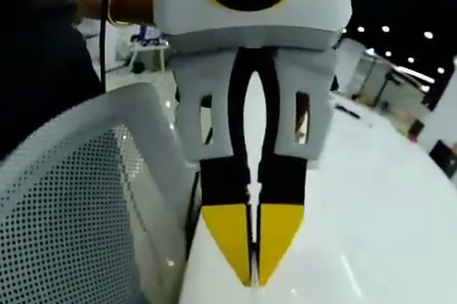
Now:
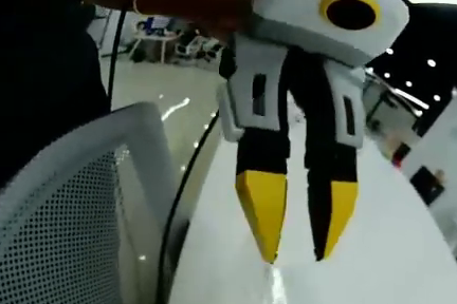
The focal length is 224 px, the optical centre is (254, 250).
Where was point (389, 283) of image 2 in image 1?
[421, 260]
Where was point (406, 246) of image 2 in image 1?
[434, 220]
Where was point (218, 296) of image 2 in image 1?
[234, 287]
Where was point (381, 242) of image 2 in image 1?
[407, 217]
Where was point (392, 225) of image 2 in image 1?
[417, 200]
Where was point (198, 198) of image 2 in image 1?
hidden
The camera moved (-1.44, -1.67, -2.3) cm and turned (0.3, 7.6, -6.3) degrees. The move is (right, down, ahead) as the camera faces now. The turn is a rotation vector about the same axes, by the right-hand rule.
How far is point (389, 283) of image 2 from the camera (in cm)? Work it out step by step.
Match in image 1: (421, 260)
Lens distortion: too large to triangulate
Estimated depth: about 40.6 cm
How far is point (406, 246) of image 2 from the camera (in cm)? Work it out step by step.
Match in image 1: (434, 220)
Lens distortion: too large to triangulate
Estimated depth: about 55.7 cm
